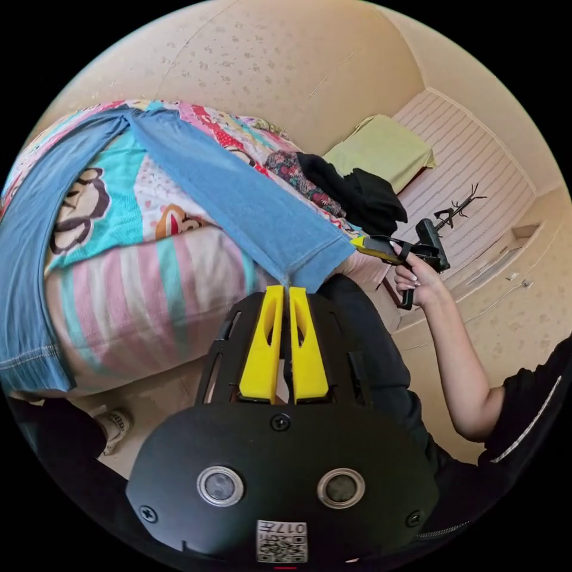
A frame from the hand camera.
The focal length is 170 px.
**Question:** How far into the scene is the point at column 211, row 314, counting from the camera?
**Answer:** ~22.1 cm.

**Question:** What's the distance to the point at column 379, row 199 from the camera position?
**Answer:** ~60.7 cm.

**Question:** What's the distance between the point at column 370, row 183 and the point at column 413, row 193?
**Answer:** ~181.3 cm.

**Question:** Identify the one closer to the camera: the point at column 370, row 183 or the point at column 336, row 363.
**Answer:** The point at column 336, row 363.

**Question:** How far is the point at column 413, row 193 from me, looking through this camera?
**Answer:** ~165.6 cm.

